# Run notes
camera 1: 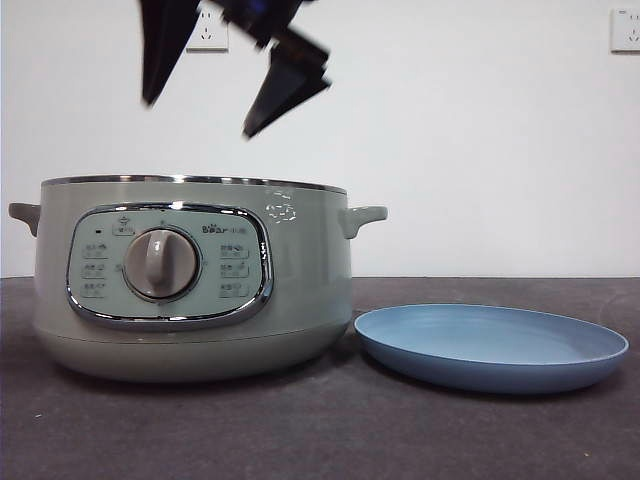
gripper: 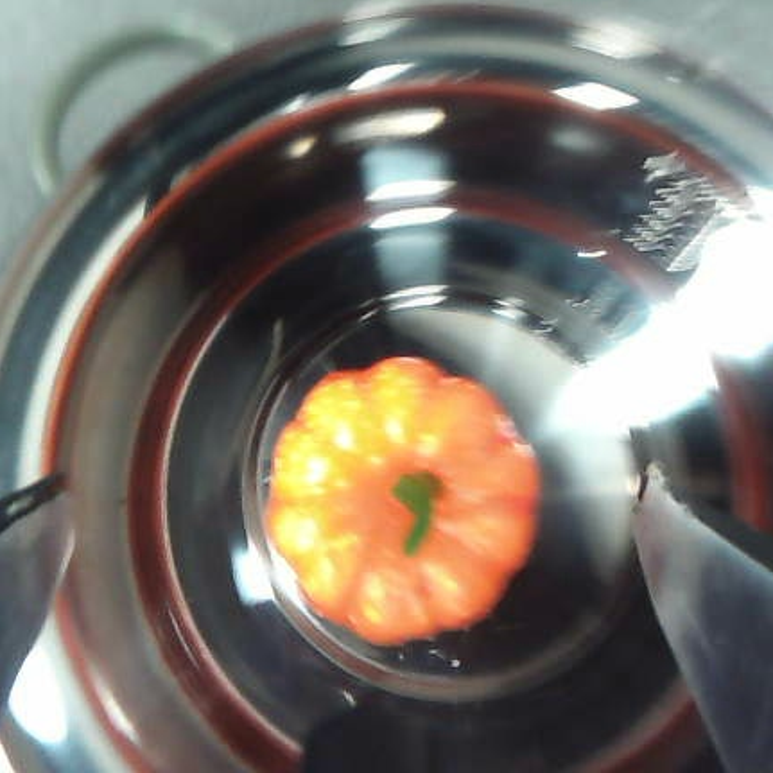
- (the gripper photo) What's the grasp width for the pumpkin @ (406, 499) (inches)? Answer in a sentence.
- A gripper closing on the pumpkin @ (406, 499) needs an opening of about 2.8 inches.
